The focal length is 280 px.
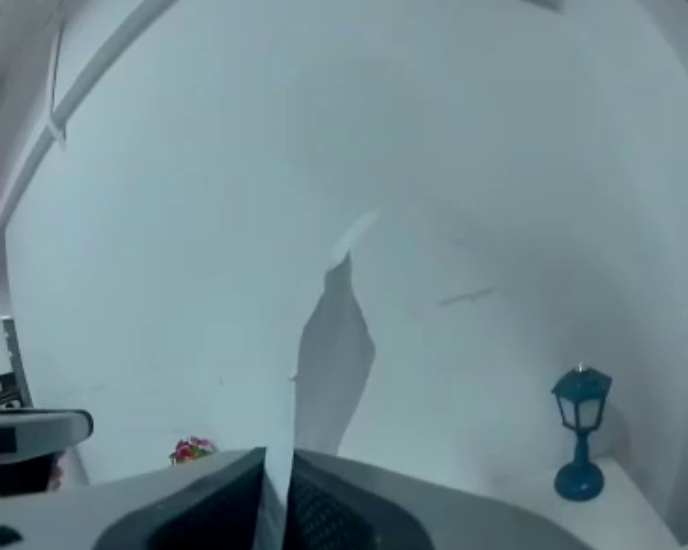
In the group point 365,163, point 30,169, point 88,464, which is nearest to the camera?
point 365,163

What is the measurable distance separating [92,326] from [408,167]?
3.175ft

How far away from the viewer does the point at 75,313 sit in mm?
692

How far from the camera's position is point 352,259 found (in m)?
0.46

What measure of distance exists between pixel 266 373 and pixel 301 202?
318 mm

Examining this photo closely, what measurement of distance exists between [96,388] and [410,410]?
3.176 ft

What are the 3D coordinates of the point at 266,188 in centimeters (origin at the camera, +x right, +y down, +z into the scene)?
(-13.8, -16.4, 50.7)

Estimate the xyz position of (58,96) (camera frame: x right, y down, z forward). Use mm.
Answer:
(-1061, -789, 690)

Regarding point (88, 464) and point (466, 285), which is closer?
point (466, 285)

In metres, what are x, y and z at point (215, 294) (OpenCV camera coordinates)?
(-0.256, 0.036, 0.529)

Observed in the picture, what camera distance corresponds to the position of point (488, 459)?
38.6cm

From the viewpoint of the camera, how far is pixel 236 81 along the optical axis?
21.00 inches

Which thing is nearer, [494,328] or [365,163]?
[494,328]

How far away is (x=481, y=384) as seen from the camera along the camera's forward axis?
0.40 metres

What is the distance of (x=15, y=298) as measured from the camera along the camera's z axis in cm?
92.6

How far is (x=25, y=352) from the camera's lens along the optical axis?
0.90 m

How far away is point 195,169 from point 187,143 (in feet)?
0.25

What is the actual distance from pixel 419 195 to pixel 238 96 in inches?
16.75

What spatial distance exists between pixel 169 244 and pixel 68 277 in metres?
0.60

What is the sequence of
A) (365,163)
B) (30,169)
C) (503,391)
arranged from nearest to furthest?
(503,391) < (365,163) < (30,169)

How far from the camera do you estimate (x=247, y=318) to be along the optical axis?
1.664 ft

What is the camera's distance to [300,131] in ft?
1.62

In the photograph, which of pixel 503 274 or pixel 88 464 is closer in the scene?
pixel 503 274
